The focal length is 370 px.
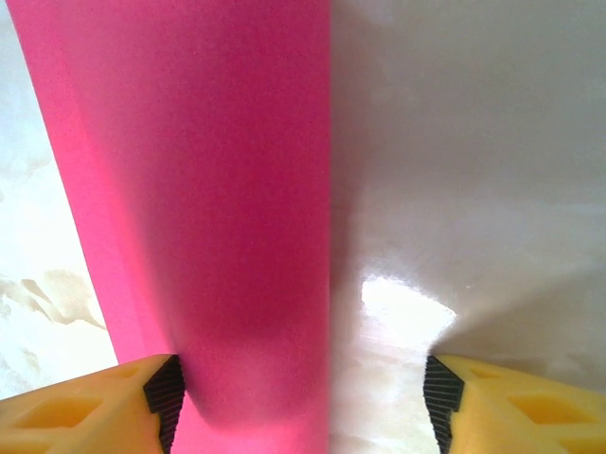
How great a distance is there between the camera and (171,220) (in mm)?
87

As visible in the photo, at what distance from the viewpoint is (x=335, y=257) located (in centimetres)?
8.9

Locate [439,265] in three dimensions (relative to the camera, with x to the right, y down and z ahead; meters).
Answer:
(0.029, 0.007, 0.080)

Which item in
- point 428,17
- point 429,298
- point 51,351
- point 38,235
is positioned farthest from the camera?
point 51,351

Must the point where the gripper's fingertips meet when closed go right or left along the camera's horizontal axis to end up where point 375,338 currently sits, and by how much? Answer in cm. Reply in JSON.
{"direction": "right", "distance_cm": 1.8}

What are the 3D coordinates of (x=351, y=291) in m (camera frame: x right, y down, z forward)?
(0.012, 0.015, 0.091)

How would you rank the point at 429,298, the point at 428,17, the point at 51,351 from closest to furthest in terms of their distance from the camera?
the point at 428,17 → the point at 429,298 → the point at 51,351

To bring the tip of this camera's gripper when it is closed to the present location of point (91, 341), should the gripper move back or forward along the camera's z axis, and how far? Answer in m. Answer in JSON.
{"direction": "forward", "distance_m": 0.054}

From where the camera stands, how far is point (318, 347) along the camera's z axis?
98mm

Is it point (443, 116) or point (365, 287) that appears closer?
point (443, 116)

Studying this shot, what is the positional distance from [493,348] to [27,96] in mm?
140

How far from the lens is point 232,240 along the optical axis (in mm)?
84

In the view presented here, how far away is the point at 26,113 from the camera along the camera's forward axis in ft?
0.356

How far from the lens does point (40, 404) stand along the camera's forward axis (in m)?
0.067

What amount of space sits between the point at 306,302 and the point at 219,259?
0.024 metres

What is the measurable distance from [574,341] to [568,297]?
0.036ft

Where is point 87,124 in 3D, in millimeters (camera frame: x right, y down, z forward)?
(-56, -28, 96)

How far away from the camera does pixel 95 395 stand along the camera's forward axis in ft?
0.227

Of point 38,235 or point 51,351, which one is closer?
point 38,235

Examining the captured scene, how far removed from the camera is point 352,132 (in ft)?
0.248

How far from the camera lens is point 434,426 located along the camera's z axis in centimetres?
9.5

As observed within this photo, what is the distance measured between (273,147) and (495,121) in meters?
0.042

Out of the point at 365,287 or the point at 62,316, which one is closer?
the point at 365,287

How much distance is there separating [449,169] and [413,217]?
0.040 ft

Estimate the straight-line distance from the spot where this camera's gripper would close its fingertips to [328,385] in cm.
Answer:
1.7

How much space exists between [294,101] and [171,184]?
33mm

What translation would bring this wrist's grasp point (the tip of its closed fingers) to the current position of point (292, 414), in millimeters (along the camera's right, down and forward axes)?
(-4, 16, 10)
